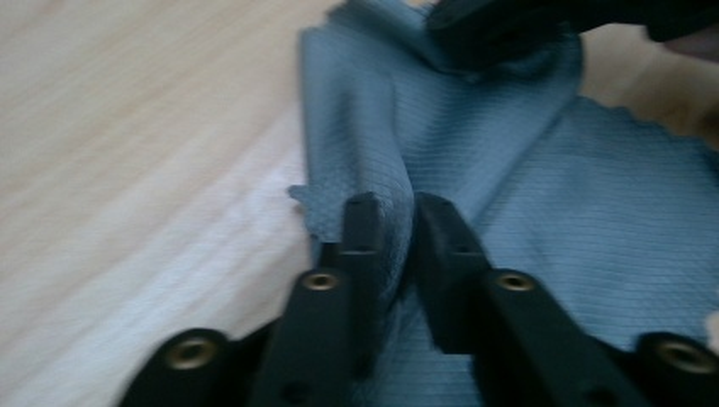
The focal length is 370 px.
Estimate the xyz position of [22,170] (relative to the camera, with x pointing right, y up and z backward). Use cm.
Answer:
(-11.7, 1.2, -12.7)

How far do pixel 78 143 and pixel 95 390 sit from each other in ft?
0.278

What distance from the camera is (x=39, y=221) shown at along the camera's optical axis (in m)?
0.121

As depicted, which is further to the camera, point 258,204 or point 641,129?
point 641,129

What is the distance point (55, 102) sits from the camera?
0.452 feet

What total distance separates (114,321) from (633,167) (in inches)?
7.41

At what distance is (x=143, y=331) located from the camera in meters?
0.111

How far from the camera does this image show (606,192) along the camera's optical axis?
13.0 centimetres

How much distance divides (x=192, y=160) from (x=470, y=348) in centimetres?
11.2

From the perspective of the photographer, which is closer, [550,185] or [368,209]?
[368,209]

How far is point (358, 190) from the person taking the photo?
104 mm

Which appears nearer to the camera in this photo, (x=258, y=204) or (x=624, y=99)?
(x=258, y=204)

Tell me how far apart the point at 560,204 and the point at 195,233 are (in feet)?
0.402

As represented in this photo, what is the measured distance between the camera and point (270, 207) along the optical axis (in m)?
0.128

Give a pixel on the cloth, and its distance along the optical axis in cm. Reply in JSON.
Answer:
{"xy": [550, 211], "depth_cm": 12.1}

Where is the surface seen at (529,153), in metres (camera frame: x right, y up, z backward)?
(0.061, 0.018, -0.131)

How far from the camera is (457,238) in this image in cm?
8.0

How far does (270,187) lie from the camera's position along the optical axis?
13.1 centimetres
